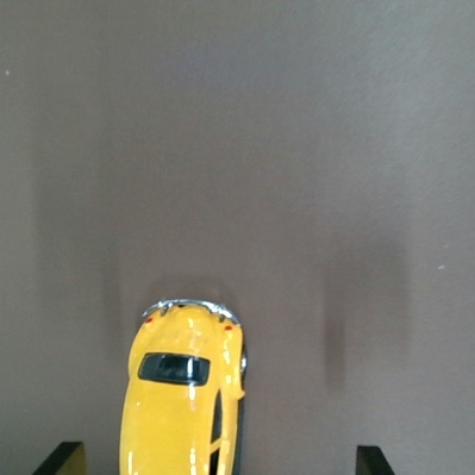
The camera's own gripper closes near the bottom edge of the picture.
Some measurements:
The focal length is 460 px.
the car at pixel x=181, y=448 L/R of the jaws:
left
